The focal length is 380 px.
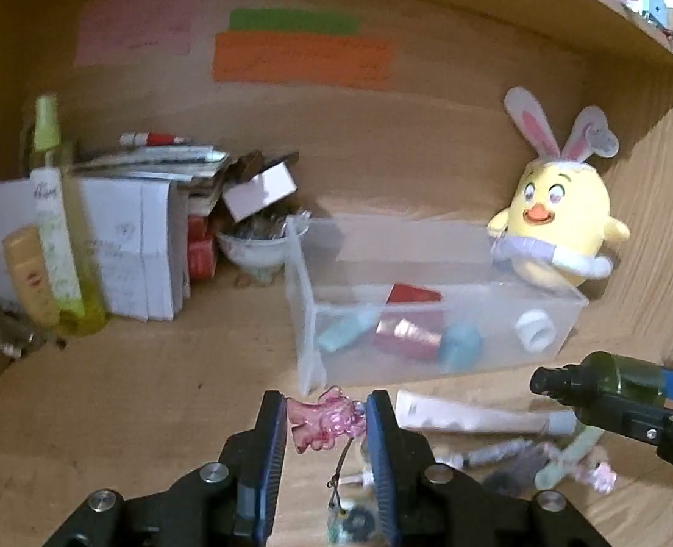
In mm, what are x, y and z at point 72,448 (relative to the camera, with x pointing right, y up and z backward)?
(-181, -115, -188)

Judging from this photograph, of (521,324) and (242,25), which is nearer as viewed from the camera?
(521,324)

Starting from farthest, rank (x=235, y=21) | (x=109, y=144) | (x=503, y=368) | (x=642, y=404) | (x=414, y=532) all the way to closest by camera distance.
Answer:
(x=109, y=144) > (x=235, y=21) > (x=503, y=368) > (x=642, y=404) > (x=414, y=532)

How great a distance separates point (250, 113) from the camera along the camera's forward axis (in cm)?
40.8

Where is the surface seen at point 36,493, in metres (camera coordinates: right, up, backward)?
(-0.193, -0.135, -0.149)

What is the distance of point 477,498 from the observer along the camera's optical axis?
0.201 ft

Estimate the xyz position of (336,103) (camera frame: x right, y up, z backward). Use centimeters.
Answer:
(0.1, 20.7, -42.3)

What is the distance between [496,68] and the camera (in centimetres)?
42.6

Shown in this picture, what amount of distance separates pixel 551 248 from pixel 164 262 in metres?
0.410

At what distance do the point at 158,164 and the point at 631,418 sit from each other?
39.1 centimetres

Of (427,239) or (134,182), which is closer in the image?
(134,182)

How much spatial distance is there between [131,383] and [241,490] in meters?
0.236

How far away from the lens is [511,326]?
11.06 inches

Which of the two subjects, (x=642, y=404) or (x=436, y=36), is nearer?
(x=642, y=404)

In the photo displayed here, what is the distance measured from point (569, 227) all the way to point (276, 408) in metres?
0.428

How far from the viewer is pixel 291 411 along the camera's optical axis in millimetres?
128

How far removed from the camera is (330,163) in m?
0.457

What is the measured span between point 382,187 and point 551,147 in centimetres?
25.1

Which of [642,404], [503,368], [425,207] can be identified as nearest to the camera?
[642,404]

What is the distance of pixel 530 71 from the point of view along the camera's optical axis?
0.431m

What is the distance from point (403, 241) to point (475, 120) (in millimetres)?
222

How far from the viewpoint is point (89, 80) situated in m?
0.335

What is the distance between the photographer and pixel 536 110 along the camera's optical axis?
42.8cm
